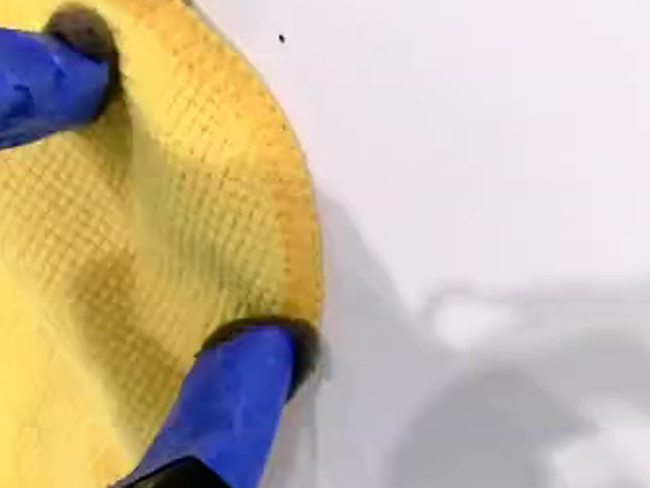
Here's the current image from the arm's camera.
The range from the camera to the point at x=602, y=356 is 13.1 cm.
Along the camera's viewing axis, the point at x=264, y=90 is 14.5 cm out.
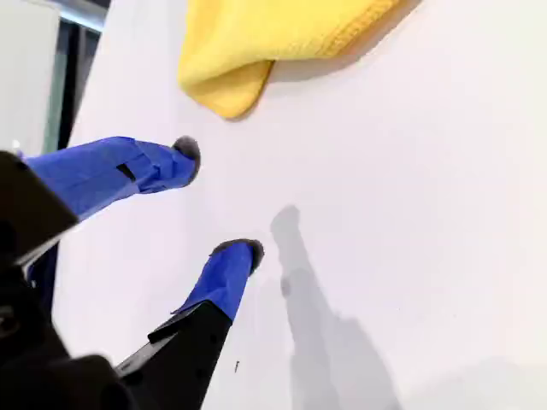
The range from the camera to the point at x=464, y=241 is 10.6 cm.
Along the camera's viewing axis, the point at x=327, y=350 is 13.9 cm out.
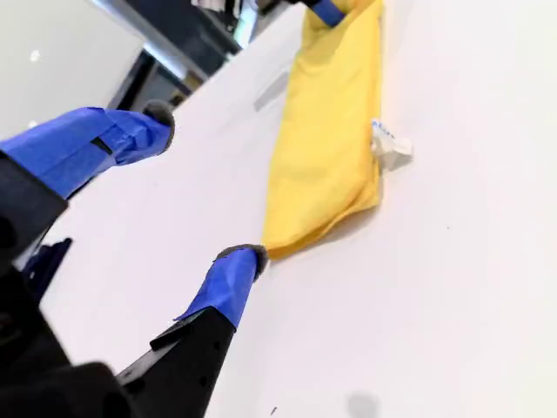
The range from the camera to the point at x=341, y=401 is 22.4 cm.
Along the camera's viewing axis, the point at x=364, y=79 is 33.3 cm out.
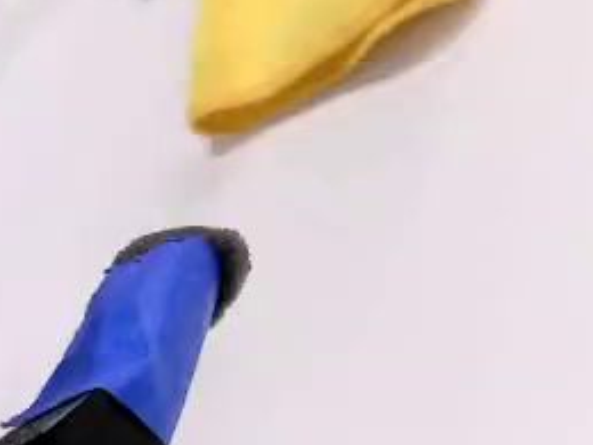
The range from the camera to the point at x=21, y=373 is 34.5 cm.
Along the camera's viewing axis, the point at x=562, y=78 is 24.7 cm out.
